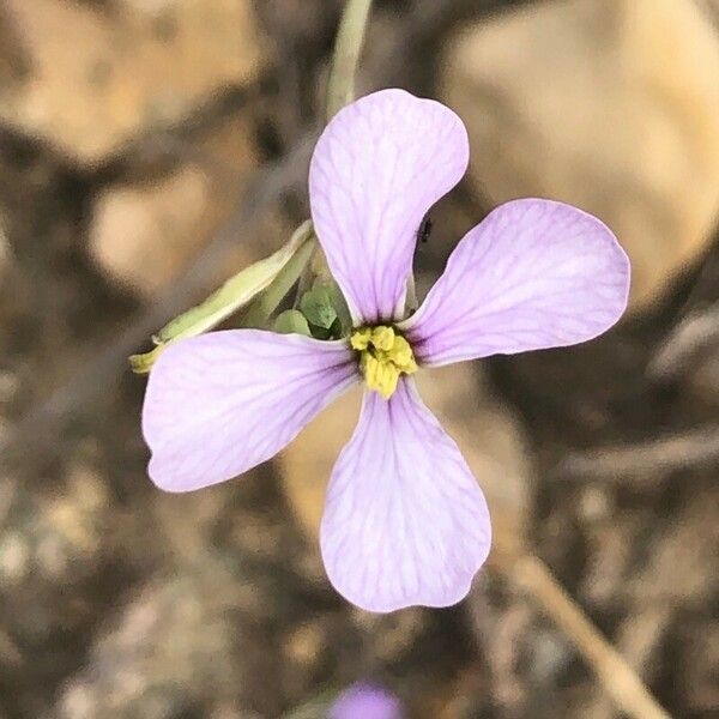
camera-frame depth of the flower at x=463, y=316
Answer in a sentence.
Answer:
From where the picture was taken, the flower at x=463, y=316 is about 8.3 centimeters away.
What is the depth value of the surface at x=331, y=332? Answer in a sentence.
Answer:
The estimated depth of the surface at x=331, y=332 from the camera is 8.4 centimeters.
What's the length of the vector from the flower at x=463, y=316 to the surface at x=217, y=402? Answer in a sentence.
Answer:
The real-world distance between the flower at x=463, y=316 and the surface at x=217, y=402 is approximately 1.2 centimeters.
